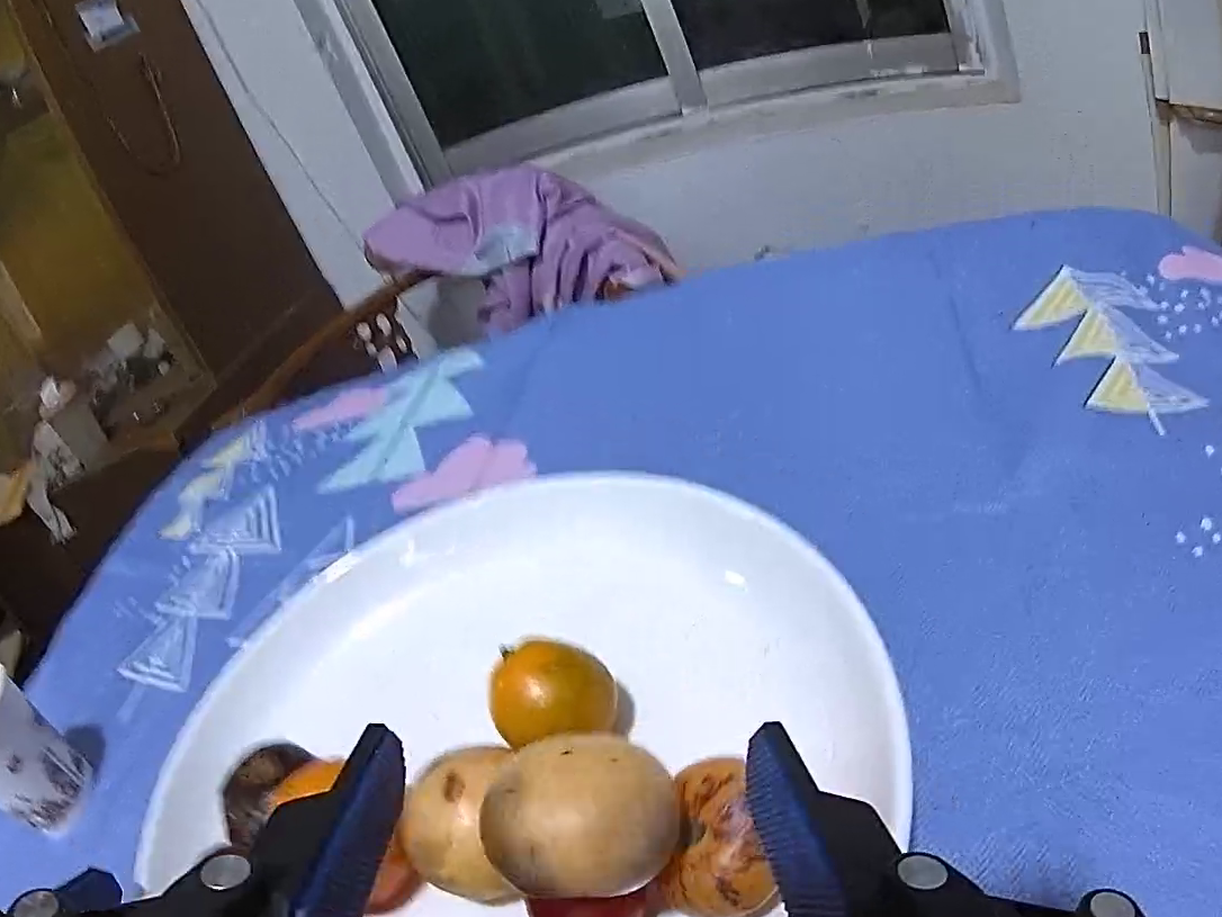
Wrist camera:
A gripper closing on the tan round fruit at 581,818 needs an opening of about 4.3 cm.
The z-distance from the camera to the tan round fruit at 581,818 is 12.9 cm.
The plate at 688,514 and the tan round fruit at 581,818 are 13.2 cm apart.
